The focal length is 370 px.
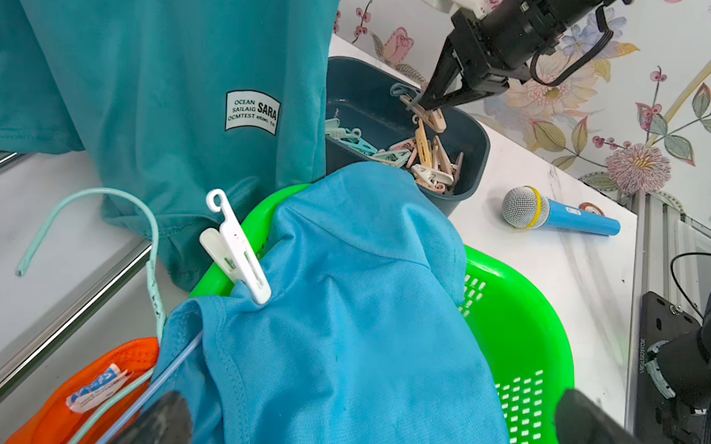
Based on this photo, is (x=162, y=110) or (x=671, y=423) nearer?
(x=162, y=110)

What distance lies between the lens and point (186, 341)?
0.22m

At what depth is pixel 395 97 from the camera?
50.5 cm

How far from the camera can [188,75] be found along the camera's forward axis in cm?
28.5

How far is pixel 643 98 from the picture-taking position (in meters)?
0.52

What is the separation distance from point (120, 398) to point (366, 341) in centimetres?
14.1

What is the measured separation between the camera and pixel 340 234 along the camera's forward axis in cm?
28.2

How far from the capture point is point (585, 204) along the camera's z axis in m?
0.54

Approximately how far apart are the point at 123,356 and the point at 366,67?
0.41 metres

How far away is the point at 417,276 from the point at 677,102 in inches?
20.47

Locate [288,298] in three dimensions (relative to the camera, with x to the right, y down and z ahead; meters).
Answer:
(-0.047, 0.050, 0.271)

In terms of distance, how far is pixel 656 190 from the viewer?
58.6 centimetres

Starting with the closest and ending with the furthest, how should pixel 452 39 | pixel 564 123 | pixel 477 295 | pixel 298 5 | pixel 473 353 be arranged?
pixel 298 5, pixel 473 353, pixel 477 295, pixel 452 39, pixel 564 123

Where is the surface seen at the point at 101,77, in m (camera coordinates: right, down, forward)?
(-0.189, -0.102, 0.284)

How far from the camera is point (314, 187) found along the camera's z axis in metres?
0.30

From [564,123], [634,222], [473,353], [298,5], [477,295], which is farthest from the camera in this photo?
[564,123]

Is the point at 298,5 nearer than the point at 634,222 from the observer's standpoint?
Yes

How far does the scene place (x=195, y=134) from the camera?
31.4cm

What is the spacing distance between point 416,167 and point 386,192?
0.19 metres

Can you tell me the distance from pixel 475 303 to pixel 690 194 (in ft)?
1.64

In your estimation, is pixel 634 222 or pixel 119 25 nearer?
pixel 119 25

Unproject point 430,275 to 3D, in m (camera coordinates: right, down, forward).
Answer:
(0.054, 0.035, 0.265)

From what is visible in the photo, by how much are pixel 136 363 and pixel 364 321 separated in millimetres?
136
